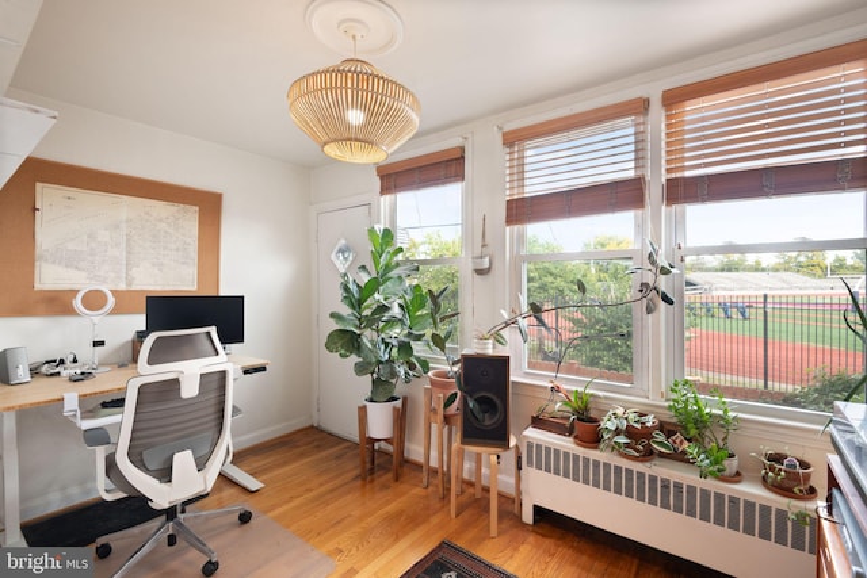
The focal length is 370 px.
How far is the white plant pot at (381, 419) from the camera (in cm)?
267.4
